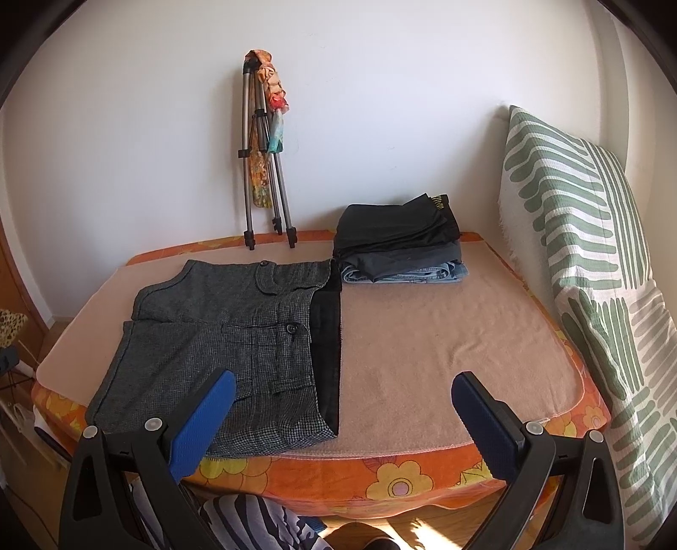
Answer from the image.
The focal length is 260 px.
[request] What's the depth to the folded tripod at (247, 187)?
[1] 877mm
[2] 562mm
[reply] 2
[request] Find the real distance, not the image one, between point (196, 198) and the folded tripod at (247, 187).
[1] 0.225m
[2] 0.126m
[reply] 1
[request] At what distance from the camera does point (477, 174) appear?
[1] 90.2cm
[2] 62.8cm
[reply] 2
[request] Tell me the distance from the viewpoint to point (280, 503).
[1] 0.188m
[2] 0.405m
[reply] 1
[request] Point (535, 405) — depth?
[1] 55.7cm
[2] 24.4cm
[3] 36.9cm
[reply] 2
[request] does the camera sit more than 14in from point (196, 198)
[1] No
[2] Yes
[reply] 2
